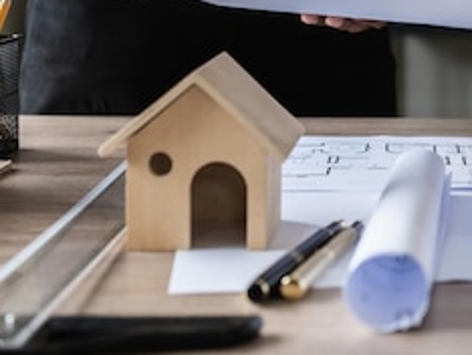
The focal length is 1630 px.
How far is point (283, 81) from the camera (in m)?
1.75
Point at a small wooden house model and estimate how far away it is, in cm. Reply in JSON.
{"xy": [206, 158], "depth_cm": 108.9}
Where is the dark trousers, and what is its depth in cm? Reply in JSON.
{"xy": [194, 31], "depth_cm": 170.7}
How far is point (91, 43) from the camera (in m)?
1.69
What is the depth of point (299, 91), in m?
1.76
